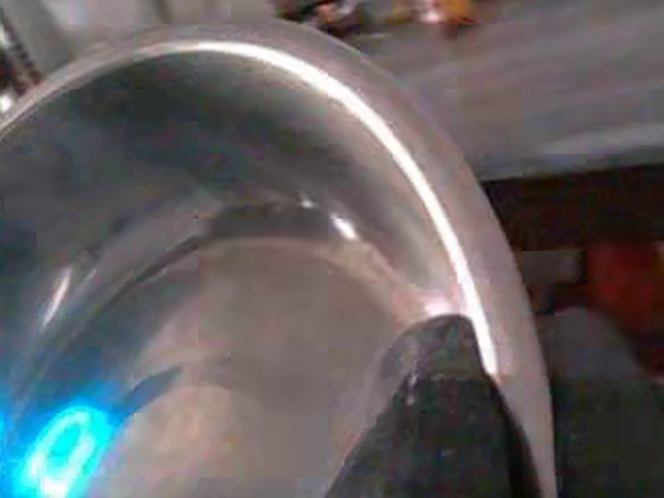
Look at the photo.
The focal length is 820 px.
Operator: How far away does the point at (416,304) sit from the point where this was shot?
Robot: Its depth is about 11.8 cm.
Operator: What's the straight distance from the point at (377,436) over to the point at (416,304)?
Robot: Somewhere around 5.0 cm.
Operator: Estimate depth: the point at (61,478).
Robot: Close to 17.1 cm.
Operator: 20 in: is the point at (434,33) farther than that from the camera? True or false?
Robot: true
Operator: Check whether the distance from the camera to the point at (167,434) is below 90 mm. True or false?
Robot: false
